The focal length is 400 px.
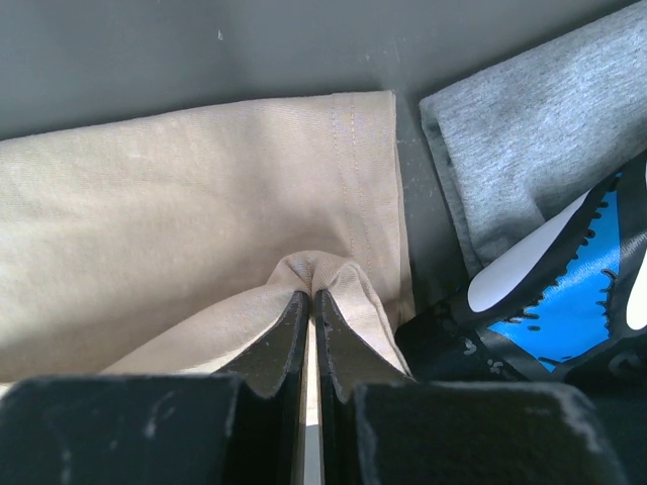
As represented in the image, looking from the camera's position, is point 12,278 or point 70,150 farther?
point 12,278

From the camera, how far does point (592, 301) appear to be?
0.482 feet

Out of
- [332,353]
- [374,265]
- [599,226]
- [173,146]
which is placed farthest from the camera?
[374,265]

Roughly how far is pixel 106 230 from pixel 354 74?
125 millimetres

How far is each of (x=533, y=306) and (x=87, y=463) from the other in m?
0.152

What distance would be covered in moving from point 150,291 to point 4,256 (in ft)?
0.209

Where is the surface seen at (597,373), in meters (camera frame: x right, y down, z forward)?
(0.119, 0.055, 0.170)

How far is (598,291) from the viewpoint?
14.4 centimetres

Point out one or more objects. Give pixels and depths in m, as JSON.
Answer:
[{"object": "tan shirt", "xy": [182, 212], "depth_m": 0.172}]

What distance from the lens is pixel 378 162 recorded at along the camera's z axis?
0.163m

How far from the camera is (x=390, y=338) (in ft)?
0.567

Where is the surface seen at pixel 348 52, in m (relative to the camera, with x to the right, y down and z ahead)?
(0.010, -0.074, 0.151)

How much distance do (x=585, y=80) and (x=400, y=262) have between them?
10.1 centimetres

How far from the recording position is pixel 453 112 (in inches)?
5.68

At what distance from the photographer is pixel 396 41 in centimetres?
15.1

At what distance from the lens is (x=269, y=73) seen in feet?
0.501

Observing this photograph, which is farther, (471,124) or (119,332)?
(119,332)

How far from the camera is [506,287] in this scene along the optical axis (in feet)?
0.494
